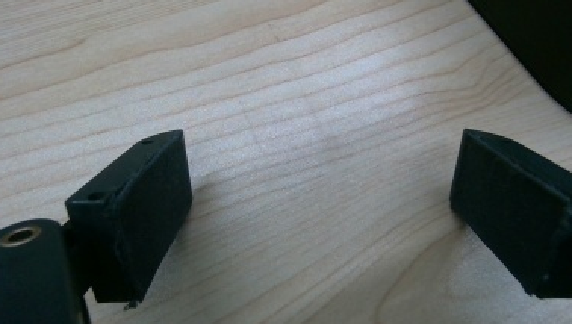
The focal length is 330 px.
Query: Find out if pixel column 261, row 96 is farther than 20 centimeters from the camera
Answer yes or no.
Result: No
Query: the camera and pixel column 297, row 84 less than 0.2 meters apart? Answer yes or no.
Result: Yes
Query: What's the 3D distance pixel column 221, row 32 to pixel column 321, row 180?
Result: The distance is about 7.1 centimeters.
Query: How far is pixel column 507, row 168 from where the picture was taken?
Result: The camera is 6.9 centimeters from pixel column 507, row 168.
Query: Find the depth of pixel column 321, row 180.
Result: Somewhere near 10.2 centimeters.
